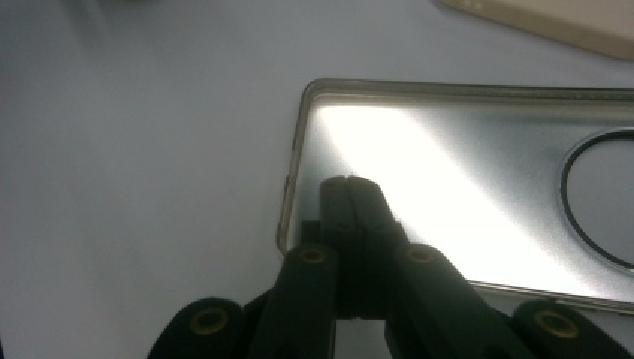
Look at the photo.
Comparing the spot at pixel column 97, row 174 with the spot at pixel column 583, row 120, the object at greater depth is the spot at pixel column 97, row 174.
Measured from the camera, the spot at pixel column 259, row 99 is 150 mm away.
Measured from the camera, the farther of the spot at pixel column 462, row 138 and the spot at pixel column 18, row 120 is the spot at pixel column 18, row 120.
